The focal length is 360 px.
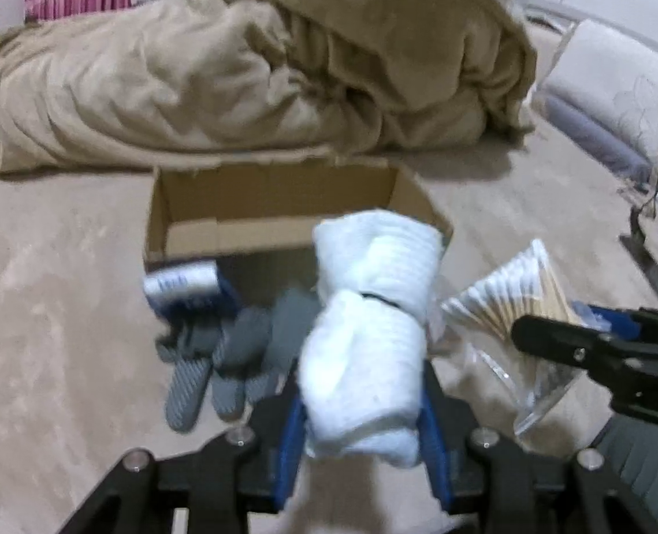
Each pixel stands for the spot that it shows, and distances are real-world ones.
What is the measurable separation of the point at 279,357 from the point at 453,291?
0.193m

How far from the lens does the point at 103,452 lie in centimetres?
18.1

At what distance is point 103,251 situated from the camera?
1.005 ft

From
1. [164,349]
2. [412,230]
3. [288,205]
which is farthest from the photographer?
[288,205]

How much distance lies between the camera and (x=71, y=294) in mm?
263

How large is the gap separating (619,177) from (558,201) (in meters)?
0.506

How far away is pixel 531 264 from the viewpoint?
0.544 ft

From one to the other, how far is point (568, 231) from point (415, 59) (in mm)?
353

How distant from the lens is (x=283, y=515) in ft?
0.603

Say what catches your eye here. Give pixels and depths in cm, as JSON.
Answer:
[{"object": "open cardboard box", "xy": [282, 198], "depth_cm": 35.7}, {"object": "crumpled beige duvet", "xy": [247, 60], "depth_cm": 38.4}, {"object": "pillow", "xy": [634, 100], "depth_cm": 75.0}]

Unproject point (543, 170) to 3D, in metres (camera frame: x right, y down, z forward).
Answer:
(0.458, -0.217, 0.646)

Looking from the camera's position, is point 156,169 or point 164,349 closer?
point 164,349

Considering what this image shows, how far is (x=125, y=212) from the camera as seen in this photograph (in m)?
0.355

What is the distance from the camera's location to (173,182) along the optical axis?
1.001 feet

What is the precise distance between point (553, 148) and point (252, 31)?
0.822 m

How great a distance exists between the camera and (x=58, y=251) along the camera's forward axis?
0.983 ft

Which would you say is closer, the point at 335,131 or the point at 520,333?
the point at 520,333

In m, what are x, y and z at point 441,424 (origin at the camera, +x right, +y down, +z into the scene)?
(0.028, 0.040, 0.080)
